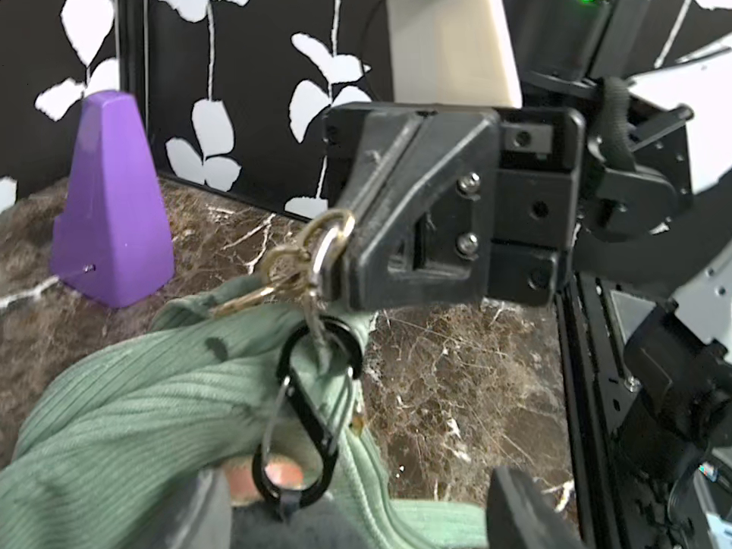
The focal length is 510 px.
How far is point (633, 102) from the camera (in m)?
0.284
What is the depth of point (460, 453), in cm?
45.9
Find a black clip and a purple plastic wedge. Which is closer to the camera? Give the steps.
Black clip: pixel (287, 498), depth: about 13.8 cm
Purple plastic wedge: pixel (114, 236), depth: about 51.1 cm
Comparison: 13.8 < 51.1
Closer to the camera: black clip
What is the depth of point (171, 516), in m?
0.077
